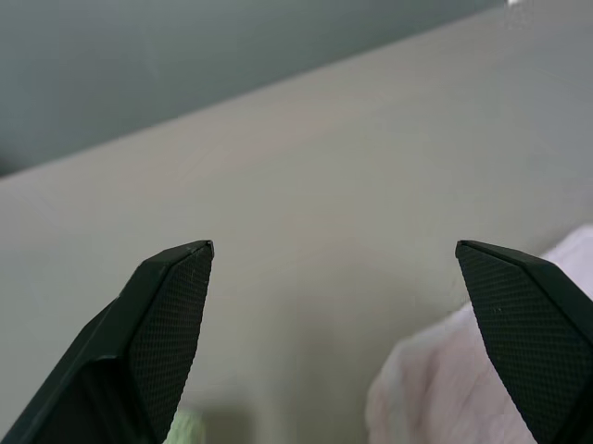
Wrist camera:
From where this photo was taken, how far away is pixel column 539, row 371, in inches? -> Close to 2.7 inches.
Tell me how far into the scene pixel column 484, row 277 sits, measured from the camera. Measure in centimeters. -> 9.1 centimeters, roughly.
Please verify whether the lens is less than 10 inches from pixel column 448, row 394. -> yes
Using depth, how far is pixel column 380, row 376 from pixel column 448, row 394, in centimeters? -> My estimate is 3.3 centimeters.
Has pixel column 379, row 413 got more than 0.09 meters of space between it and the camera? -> yes
